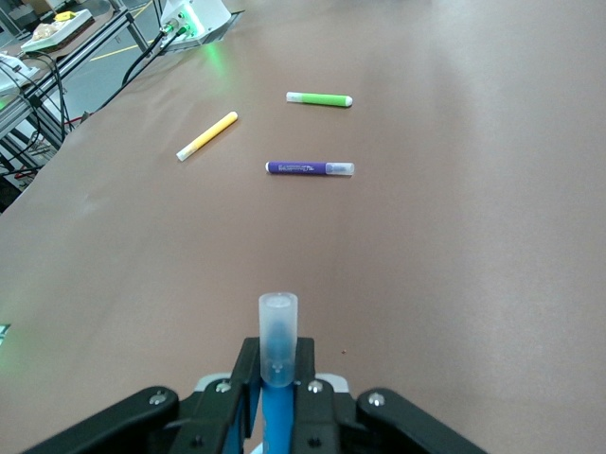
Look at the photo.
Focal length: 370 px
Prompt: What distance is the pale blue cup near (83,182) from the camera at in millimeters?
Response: Not in this picture

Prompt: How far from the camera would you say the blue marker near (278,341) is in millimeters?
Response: About 142 mm

